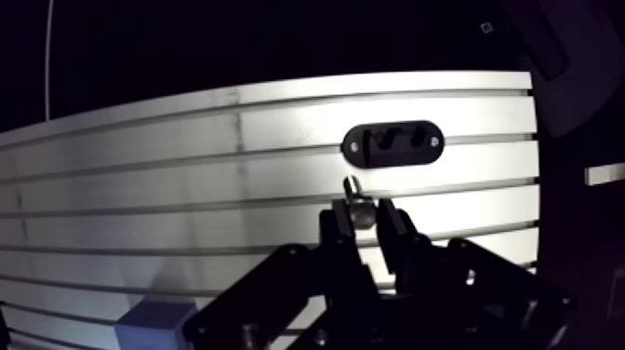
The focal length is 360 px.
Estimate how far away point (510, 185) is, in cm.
34.8
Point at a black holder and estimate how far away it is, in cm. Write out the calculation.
Location: (392, 144)
Opposite edges: (390, 122), (394, 167)
Size in the image = sqrt((394 - 390)^2 + (167 - 122)^2) = 45 px
Physical size: about 4.4 cm
Distance from the camera = focal length * physical size / size in the image = 360 * 4.4 / 45 = 35.2 cm
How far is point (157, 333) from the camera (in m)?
0.315
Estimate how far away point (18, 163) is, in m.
0.391
